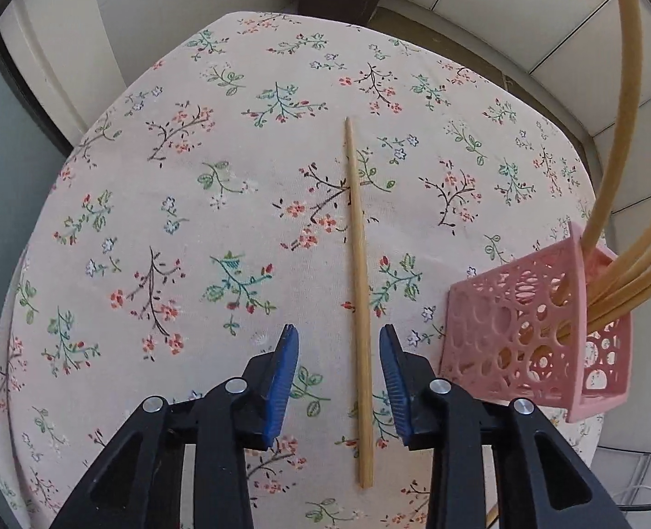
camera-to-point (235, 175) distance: 15.9 centimeters
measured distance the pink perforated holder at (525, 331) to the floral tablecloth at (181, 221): 18.3 centimeters
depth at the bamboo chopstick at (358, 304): 15.6 centimeters
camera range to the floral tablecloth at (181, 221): 14.7 centimeters
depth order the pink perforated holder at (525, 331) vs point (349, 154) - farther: point (349, 154)
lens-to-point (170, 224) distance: 14.5 centimeters
